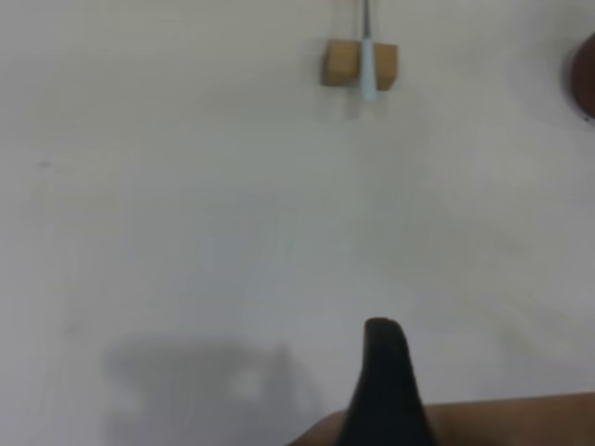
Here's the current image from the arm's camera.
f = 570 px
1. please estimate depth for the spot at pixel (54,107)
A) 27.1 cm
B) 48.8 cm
B
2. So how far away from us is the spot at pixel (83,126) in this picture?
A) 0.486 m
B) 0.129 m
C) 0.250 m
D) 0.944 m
A
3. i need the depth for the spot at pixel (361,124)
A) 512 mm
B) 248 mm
A
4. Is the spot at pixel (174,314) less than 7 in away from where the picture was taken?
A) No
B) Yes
A
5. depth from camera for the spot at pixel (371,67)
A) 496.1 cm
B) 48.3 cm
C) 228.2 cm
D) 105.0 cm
B
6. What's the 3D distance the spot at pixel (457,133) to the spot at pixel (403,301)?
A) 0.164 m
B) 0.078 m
A
